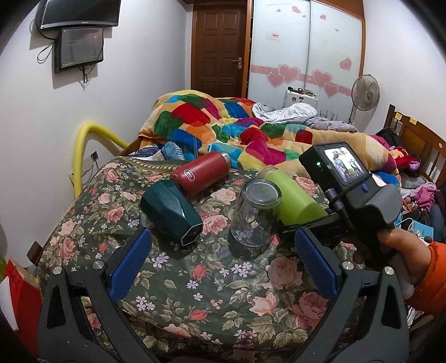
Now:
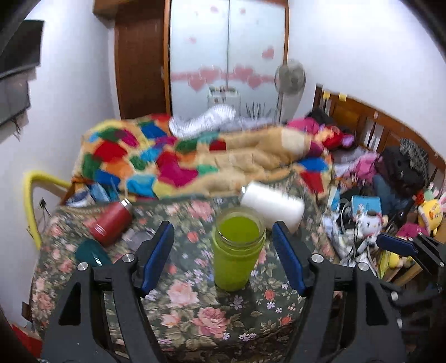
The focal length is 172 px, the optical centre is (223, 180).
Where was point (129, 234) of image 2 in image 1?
[221, 193]
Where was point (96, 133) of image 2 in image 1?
[176, 96]
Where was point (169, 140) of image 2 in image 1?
[253, 120]
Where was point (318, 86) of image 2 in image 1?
[391, 105]
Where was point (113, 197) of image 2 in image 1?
[190, 158]
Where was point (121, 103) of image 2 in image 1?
[193, 84]
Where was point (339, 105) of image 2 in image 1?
[409, 129]
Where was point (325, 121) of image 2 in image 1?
[395, 141]
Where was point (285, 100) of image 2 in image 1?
[357, 115]
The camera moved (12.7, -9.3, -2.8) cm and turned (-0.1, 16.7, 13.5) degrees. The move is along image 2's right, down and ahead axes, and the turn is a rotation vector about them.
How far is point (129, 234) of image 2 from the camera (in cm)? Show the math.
Match in image 1: (221, 193)
Lens distortion: too large to triangulate
Depth ≈ 35.0 cm
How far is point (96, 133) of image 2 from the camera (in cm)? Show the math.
Match in image 1: (176, 96)
Lens distortion: too large to triangulate
Depth ≈ 72.1 cm
